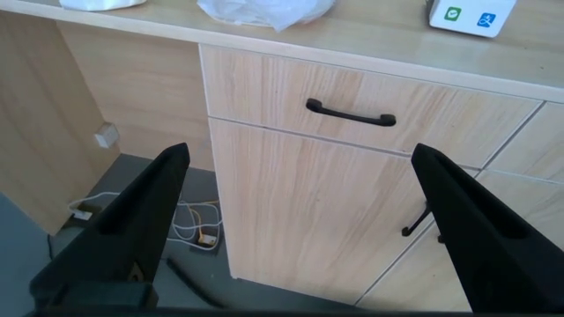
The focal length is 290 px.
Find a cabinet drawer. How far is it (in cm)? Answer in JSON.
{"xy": [463, 120], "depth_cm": 37.6}
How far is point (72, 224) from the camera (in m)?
1.154
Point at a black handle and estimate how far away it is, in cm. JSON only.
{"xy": [386, 120], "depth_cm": 38.7}
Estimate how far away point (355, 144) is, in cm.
44.4
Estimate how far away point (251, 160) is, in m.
0.520
